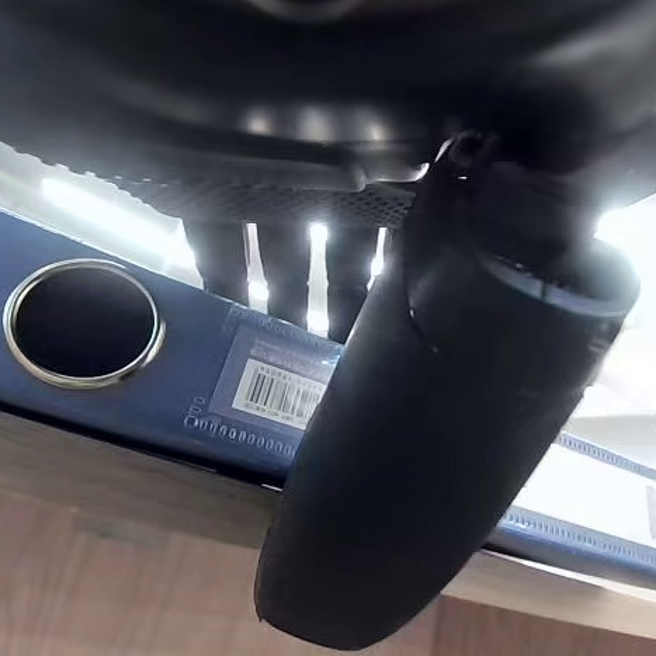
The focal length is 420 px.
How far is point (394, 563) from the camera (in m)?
0.062
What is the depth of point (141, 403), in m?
0.090
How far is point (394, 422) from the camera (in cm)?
5.5
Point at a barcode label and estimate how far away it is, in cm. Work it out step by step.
Location: (273, 392)
Edges: (270, 419), (286, 371)
Size in the image = sqrt((286 - 270)^2 + (419 - 371)^2) = 51 px
Real size: about 1.1 cm
Depth = focal length * real size / size in the image = 420 * 1.1 / 51 = 9.1 cm
